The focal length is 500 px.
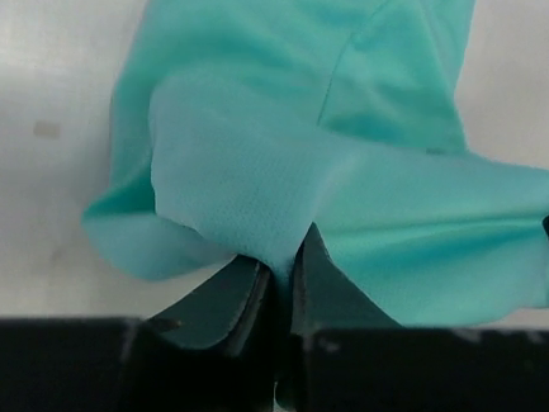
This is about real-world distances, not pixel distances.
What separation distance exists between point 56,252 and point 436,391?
0.744ft

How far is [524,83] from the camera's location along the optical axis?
374 millimetres

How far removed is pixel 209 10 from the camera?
0.233 meters

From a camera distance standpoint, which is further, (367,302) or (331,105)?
(331,105)

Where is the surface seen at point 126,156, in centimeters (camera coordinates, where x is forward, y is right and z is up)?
(23.2, -6.7, 2.3)

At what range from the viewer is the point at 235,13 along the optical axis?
0.239 m

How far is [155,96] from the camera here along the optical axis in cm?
22.5

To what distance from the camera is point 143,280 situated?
0.828 ft

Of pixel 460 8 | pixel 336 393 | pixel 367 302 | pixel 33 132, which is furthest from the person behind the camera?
pixel 460 8

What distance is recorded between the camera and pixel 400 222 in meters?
0.180

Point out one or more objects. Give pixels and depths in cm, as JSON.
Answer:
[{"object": "teal shirt", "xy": [325, 79], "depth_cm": 27.1}]

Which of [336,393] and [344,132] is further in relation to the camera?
[344,132]

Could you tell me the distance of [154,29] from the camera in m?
0.227

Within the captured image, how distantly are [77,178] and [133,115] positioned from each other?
37 mm

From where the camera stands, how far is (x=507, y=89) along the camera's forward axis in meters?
0.365

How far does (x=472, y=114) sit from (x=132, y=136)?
9.49 inches

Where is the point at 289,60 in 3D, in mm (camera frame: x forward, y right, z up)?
(258, 8, 77)

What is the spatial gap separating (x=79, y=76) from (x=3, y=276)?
3.62 inches
